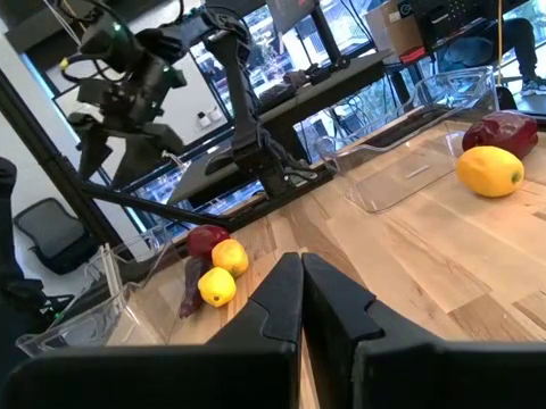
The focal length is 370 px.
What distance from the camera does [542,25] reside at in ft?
9.730

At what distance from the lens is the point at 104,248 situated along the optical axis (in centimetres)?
72.6

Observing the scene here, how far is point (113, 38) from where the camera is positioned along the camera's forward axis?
0.484 metres

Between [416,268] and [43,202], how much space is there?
3594 millimetres

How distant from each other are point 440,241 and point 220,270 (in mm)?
296

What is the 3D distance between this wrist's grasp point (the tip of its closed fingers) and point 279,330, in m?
0.047

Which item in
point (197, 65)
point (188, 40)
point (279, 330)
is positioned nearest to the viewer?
point (279, 330)

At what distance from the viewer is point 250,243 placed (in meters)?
0.673

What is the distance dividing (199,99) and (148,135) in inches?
107.53

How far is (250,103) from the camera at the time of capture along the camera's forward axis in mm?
758

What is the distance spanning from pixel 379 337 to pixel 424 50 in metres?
2.425

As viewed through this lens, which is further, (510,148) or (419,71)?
(419,71)

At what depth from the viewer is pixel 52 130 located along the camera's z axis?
3.176m

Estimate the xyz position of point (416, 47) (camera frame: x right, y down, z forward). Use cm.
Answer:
(85.4, -93.6, 218.5)

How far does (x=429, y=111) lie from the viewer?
0.783m

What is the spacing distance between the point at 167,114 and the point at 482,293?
10.286 feet

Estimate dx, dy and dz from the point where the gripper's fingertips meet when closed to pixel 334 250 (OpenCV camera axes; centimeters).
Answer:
(7.5, 4.4, 39.6)

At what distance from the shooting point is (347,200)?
0.630 m

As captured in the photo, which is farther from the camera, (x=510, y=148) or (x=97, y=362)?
(x=510, y=148)

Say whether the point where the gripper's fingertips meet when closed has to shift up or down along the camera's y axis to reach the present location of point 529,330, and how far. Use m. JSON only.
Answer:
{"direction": "down", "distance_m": 0.073}

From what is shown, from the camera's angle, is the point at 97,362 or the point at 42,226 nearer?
the point at 97,362

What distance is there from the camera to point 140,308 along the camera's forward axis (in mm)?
655

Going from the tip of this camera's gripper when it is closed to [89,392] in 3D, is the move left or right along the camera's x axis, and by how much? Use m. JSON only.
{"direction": "left", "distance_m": 0.028}

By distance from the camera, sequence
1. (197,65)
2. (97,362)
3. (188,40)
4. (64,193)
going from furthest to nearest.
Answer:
1. (197,65)
2. (64,193)
3. (188,40)
4. (97,362)

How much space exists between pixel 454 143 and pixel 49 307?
0.868m

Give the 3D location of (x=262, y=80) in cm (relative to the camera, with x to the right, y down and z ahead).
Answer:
(-9.8, -113.0, 334.5)

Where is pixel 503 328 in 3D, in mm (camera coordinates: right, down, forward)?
(174, 94, 277)
